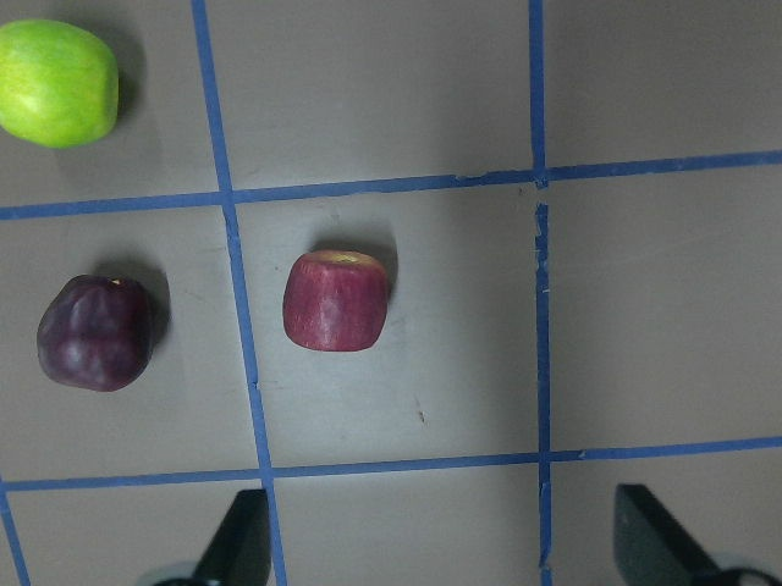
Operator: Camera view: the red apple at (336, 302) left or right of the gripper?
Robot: Relative to my fingers, the red apple at (336, 302) is on my left.
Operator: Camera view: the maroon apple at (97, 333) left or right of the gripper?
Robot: Relative to my fingers, the maroon apple at (97, 333) is on my left.
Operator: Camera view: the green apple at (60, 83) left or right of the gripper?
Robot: Relative to my fingers, the green apple at (60, 83) is on my left.
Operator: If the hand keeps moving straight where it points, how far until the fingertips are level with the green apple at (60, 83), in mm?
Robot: Projected onto the approach axis, the distance from the fingertips to the green apple at (60, 83) comes to 212 millimetres.
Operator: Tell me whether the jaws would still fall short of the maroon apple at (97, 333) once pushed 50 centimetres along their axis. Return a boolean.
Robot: False
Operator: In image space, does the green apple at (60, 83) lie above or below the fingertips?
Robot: The green apple at (60, 83) appears above the fingertips in the camera image.
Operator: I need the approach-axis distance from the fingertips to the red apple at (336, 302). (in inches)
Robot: Measured along the approach axis, the fingertips are short of the red apple at (336, 302) by 8.9 inches.
